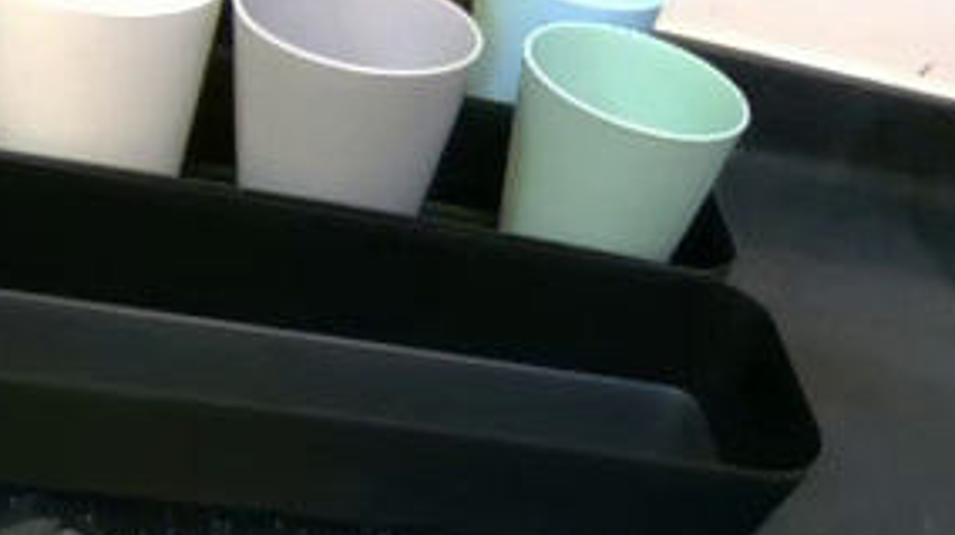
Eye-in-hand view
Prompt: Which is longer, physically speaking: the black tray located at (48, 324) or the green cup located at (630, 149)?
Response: the black tray

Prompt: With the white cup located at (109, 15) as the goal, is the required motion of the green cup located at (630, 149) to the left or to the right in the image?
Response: left

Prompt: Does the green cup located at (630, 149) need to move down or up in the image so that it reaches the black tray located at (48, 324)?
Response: down

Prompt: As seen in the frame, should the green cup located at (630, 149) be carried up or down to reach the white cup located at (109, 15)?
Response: up

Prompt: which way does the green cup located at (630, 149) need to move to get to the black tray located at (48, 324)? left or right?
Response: left

